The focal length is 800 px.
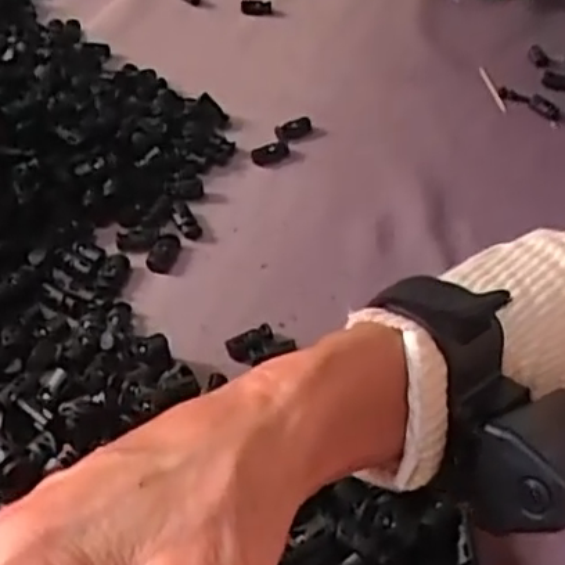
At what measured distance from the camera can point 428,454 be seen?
26.7 centimetres

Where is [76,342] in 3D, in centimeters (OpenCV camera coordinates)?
(-11.2, 3.3, 44.3)

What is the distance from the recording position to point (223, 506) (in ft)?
0.629

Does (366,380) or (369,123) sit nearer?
(366,380)

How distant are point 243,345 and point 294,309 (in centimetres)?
4.9

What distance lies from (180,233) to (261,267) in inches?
2.23

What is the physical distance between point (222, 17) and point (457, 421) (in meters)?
0.528

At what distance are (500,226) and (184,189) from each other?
21.6 centimetres

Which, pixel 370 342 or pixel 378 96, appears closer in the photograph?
pixel 370 342

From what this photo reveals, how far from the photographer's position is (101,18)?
677mm

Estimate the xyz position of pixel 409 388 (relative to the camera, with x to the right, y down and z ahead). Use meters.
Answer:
(0.041, 0.034, 0.263)

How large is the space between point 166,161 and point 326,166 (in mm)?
118

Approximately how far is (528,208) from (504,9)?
27.2 centimetres

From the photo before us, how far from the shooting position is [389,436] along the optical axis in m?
0.266

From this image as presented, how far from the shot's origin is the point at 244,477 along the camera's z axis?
7.76 inches

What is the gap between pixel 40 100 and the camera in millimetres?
518

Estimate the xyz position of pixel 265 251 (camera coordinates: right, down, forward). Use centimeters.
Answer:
(-1.1, -2.0, 52.1)

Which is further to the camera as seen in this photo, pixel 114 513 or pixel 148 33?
pixel 148 33

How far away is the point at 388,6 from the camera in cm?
75.4

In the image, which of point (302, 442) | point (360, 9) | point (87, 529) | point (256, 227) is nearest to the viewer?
point (87, 529)

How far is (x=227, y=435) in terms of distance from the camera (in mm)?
205

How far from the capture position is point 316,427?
22.7 cm

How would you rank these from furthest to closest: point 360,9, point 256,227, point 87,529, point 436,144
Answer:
point 360,9, point 436,144, point 256,227, point 87,529
